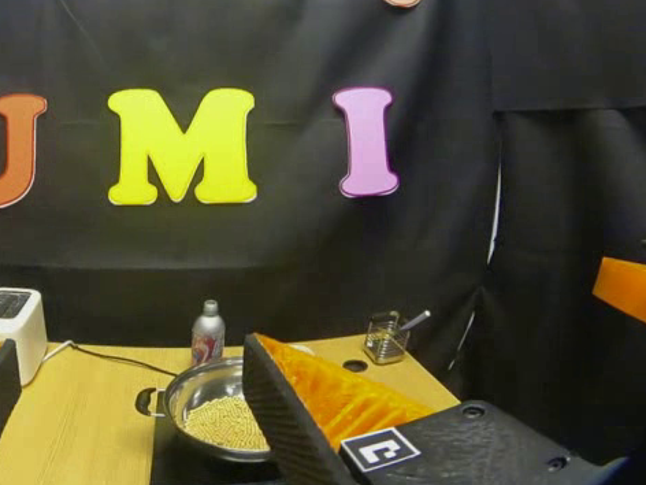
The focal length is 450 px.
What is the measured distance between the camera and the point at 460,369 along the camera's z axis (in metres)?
1.192

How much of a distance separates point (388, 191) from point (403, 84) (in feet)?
0.857

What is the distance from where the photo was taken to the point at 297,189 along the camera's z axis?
876 millimetres

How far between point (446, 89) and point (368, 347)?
65.3 cm

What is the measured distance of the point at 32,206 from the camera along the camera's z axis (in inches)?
27.18

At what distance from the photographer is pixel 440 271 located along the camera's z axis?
1.088 m

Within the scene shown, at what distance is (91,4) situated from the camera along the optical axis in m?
0.624

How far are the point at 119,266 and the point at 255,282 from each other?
27.8cm

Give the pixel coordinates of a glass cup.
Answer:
[386, 336]

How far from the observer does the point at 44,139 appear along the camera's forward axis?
0.665 metres

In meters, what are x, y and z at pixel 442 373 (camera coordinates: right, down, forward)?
(0.377, 0.427, 1.202)

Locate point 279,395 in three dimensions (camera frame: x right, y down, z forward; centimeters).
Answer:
(-0.9, 5.0, 12.1)

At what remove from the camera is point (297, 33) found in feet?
2.615

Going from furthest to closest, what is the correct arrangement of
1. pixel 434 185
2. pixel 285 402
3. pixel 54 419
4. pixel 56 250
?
pixel 434 185 > pixel 56 250 > pixel 54 419 > pixel 285 402

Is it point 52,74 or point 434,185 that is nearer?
point 52,74

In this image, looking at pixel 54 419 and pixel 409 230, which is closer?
pixel 54 419

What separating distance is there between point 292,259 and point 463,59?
2.205ft

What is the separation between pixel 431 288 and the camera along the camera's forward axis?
1092 mm
